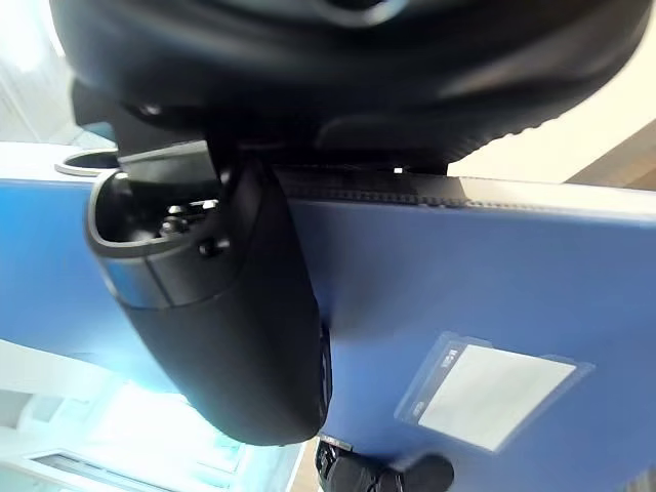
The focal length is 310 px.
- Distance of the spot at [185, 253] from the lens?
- 4.8 cm
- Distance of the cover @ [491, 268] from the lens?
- 8.3 cm
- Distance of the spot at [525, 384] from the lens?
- 11.5 cm
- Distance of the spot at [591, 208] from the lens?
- 7.3 cm
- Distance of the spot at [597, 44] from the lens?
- 4.4 cm
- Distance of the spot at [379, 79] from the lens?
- 4.6 cm
